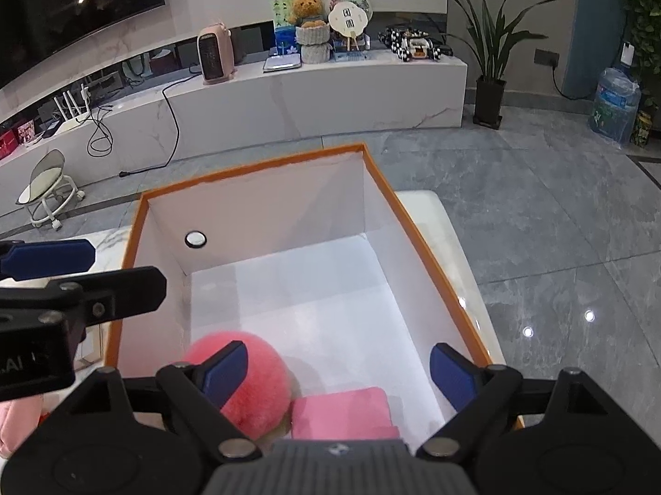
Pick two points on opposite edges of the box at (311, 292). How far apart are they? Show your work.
Physical size ≈ 20.7 cm
Edge pixels: (291, 373), (348, 145)
Apparent size = √((348 − 291)² + (373 − 145)²) = 235 px
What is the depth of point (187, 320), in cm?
32.1
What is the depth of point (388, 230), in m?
0.29
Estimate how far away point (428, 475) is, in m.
0.05
